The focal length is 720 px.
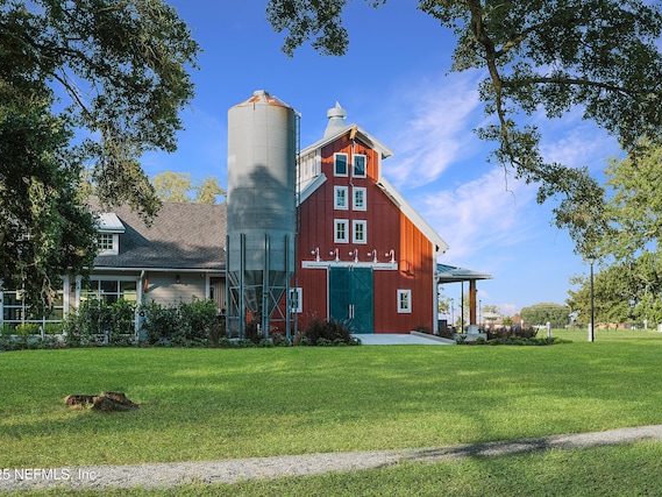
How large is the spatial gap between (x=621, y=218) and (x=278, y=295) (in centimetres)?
1891

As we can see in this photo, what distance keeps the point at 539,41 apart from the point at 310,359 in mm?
9674

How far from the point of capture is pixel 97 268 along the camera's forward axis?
2709 cm

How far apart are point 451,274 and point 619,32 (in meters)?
20.2

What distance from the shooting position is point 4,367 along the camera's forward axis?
16.1 meters

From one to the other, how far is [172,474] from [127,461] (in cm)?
74

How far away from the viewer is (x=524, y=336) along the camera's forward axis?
28955 millimetres

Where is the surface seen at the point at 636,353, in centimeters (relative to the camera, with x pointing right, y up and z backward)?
(961, -329, -2254)

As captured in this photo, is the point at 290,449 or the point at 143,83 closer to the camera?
the point at 290,449

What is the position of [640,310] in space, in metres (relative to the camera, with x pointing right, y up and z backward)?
(14.69, -2.93, -34.04)

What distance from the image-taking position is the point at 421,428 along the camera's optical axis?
26.4ft

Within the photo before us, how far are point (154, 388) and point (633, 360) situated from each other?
13.4 m

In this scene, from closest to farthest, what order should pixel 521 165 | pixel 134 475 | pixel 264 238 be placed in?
pixel 134 475, pixel 521 165, pixel 264 238

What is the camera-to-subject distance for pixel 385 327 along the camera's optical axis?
30.7 metres

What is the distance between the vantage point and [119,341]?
24197 millimetres

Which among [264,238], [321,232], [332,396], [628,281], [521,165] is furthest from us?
[628,281]

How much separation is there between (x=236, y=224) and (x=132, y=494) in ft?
68.1

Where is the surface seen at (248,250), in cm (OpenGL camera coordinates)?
(-293, -8, -2562)

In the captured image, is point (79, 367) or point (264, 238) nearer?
point (79, 367)

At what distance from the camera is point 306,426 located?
8207 millimetres

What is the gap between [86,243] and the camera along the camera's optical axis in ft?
60.8

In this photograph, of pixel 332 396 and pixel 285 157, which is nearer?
pixel 332 396

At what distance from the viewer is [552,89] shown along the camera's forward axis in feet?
46.5
